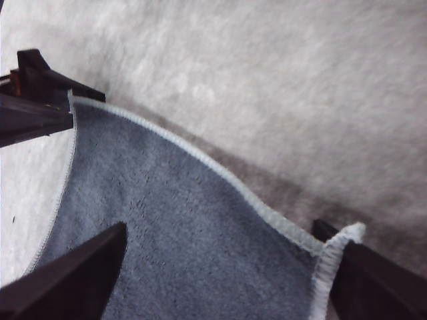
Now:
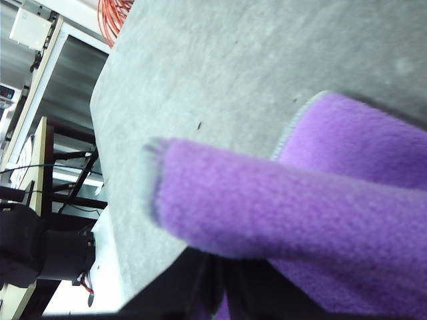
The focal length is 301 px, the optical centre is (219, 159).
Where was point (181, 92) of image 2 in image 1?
[5, 190]
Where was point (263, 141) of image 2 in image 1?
[40, 231]
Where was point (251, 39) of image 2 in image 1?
[35, 152]
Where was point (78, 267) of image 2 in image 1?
out of view
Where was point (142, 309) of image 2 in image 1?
on the gripper
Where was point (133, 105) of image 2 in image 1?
out of view
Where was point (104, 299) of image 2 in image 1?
out of view
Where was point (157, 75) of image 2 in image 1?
out of view
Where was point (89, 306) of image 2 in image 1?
out of view
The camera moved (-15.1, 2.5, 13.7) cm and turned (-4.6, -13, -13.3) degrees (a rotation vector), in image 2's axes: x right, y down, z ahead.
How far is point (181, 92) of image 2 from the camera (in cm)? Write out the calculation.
Match in image 1: (5, 190)
Lens distortion: small
With the camera's turn undone = (5, 190) rotated by (4.6, 13, 13.3) degrees = (96, 127)
Shift in x = 96 - 181 = -85 px
Pixels from centre = 96 - 219 = -123 px
Depth = (focal length * move right - pixels from centre * move ahead) / shift = (301 * (-15.1) - (-123) * 13.7) / (-85) = (-4545.1 - (-1685.1)) / (-85) = -2860 / (-85) = 33.6 cm
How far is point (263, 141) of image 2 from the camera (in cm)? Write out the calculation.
Match in image 1: (40, 231)
Lens distortion: small
With the camera's turn undone = (40, 231) rotated by (4.6, 13, 13.3) degrees = (116, 169)
Shift in x = 116 - 263 = -147 px
Pixels from centre = 116 - 219 = -103 px
Depth = (focal length * move right - pixels from centre * move ahead) / shift = (301 * (-15.1) - (-103) * 13.7) / (-147) = (-4545.1 - (-1411.1)) / (-147) = -3134 / (-147) = 21.3 cm
